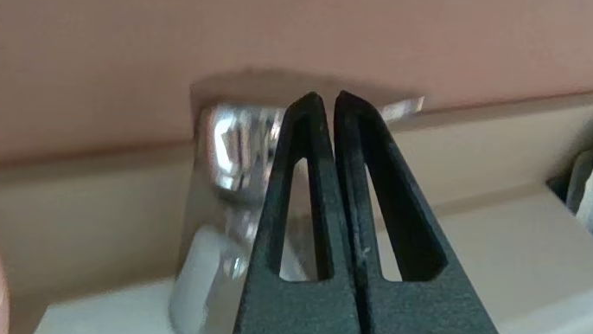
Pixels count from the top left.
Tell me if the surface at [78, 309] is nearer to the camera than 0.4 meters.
yes
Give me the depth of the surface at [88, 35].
0.220 meters, roughly.
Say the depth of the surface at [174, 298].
It's roughly 0.290 meters from the lens.
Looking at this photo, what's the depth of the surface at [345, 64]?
It's roughly 0.289 meters from the lens.
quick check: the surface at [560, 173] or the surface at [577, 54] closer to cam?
I'd say the surface at [577, 54].
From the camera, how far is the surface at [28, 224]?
Depth: 0.261 meters.
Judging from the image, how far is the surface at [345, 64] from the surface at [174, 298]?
Best guess: 0.150 meters.
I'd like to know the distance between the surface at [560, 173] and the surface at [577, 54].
Straight line: 0.111 meters.
